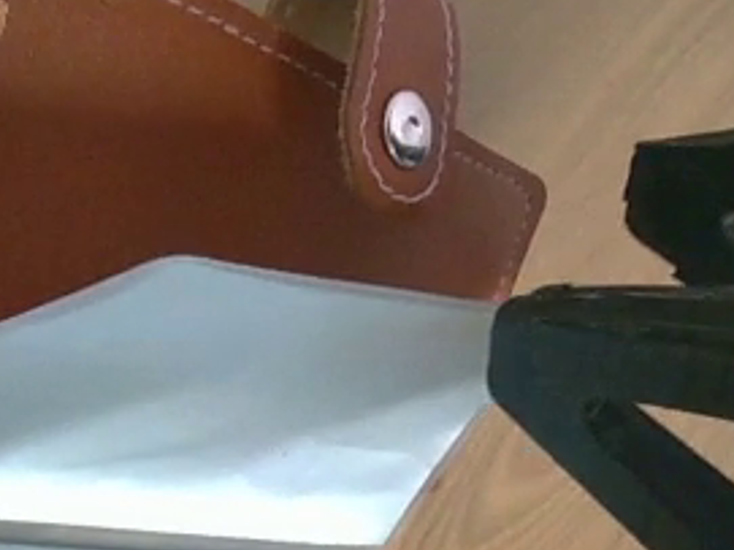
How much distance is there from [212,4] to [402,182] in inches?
1.22

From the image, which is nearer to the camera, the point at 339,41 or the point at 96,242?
the point at 96,242

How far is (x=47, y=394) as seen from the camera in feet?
0.388

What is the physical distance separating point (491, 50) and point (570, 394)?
11.6 centimetres

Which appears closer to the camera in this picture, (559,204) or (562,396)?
(562,396)

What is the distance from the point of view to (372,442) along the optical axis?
0.152m

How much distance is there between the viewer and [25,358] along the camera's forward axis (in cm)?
11.3

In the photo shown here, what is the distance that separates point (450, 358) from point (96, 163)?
0.172 ft

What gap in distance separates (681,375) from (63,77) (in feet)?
0.241

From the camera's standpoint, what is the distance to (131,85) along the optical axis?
0.410 ft

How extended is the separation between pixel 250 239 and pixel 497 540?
103 millimetres

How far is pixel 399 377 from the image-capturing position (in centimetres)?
14.2

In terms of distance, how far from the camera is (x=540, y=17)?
237 mm

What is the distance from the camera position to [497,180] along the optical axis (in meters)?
0.175

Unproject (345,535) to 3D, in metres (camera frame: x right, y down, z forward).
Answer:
(-0.004, 0.043, 0.171)

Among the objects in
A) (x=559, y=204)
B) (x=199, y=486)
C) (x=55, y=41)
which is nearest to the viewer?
(x=55, y=41)

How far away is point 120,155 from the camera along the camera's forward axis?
12.6 centimetres

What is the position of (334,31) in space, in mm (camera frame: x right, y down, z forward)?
(-5, -33, 152)

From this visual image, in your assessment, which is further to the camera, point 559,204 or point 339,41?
point 559,204

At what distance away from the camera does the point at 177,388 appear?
0.127 metres

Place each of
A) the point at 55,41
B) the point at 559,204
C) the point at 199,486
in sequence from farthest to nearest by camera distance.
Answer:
the point at 559,204, the point at 199,486, the point at 55,41

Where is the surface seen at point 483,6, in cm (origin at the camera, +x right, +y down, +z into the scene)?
(2.3, -5.3, 22.2)
